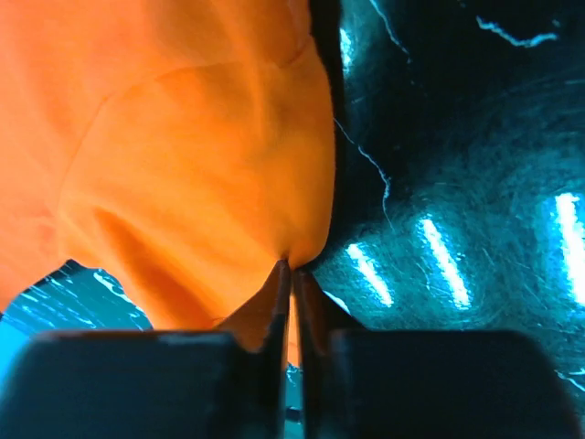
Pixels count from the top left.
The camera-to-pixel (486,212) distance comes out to 97 millimeters.
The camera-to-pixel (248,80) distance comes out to 90 millimeters.
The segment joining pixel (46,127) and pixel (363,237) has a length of 130 millimeters.
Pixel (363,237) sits 122 millimeters from the camera.
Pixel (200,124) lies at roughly 107 millimeters from the camera.
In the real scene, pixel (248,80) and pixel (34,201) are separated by 166 millimeters, point to point.
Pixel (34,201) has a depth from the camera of 192 millimeters.
